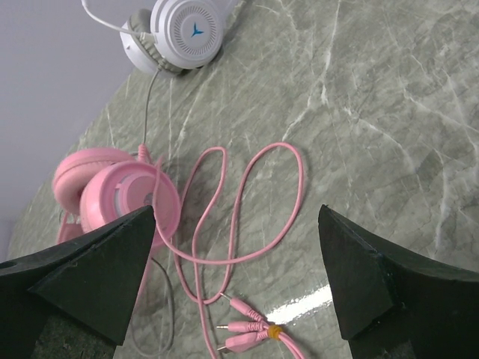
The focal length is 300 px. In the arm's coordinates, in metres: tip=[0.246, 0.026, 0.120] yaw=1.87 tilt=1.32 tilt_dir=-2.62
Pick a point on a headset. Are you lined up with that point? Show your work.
Headset: pixel (175, 37)
Going straight down, the gripper lands at: (336, 242)
Gap right in the image ≈ -0.150 m
Gap up in the image ≈ 0.258 m
Image right, in the arm's axes = (cos(yaw), sin(yaw)) = (cos(1.87), sin(1.87)) = (-0.295, 0.956)
Image up, in the arm's axes = (-sin(yaw), cos(yaw)) = (-0.956, -0.295)
Move = gap right * image right + gap up * image up = -0.150 * (-0.295, 0.956) + 0.258 * (-0.956, -0.295) = (-0.202, -0.220) m
New position = tip + move = (0.246, 0.026) + (-0.202, -0.220) = (0.044, -0.194) m
Length of the move = sqrt((-0.202)^2 + (-0.220)^2) = 0.299 m
Lined up (within 0.02 m)? 0.299 >= 0.02, so no
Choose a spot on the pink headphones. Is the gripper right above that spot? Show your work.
Pink headphones: pixel (100, 183)
Going straight down, the gripper lands at: (336, 242)
Gap right in the image ≈ -0.184 m
Gap up in the image ≈ 0.060 m
Image right, in the arm's axes = (cos(yaw), sin(yaw)) = (cos(1.87), sin(1.87)) = (-0.295, 0.956)
Image up, in the arm's axes = (-sin(yaw), cos(yaw)) = (-0.956, -0.295)
Move = gap right * image right + gap up * image up = -0.184 * (-0.295, 0.956) + 0.060 * (-0.956, -0.295) = (-0.003, -0.194) m
New position = tip + move = (0.246, 0.026) + (-0.003, -0.194) = (0.243, -0.168) m
Length of the move = sqrt((-0.003)^2 + (-0.194)^2) = 0.194 m
Lined up (within 0.02 m)? 0.194 >= 0.02, so no
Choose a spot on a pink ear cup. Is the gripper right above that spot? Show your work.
Pink ear cup: pixel (75, 171)
Going straight down, the gripper lands at: (336, 242)
Gap right in the image ≈ -0.251 m
Gap up in the image ≈ 0.089 m
Image right, in the arm's axes = (cos(yaw), sin(yaw)) = (cos(1.87), sin(1.87)) = (-0.295, 0.956)
Image up, in the arm's axes = (-sin(yaw), cos(yaw)) = (-0.956, -0.295)
Move = gap right * image right + gap up * image up = -0.251 * (-0.295, 0.956) + 0.089 * (-0.956, -0.295) = (-0.011, -0.266) m
New position = tip + move = (0.246, 0.026) + (-0.011, -0.266) = (0.235, -0.240) m
Length of the move = sqrt((-0.011)^2 + (-0.266)^2) = 0.266 m
Lined up (within 0.02 m)? 0.266 >= 0.02, so no
